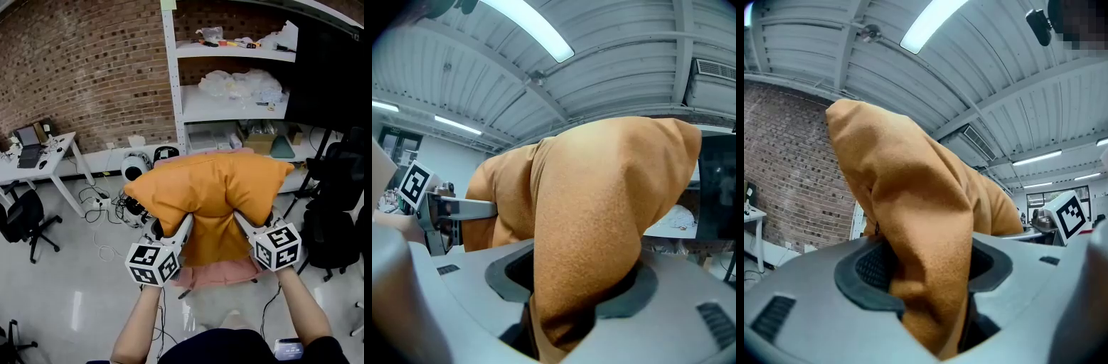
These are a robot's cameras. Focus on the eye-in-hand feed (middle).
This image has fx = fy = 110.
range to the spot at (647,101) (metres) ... 1.158
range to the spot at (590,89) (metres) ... 1.358
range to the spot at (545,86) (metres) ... 1.440
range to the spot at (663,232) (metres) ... 0.477
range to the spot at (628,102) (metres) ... 1.339
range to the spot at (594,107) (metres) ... 1.704
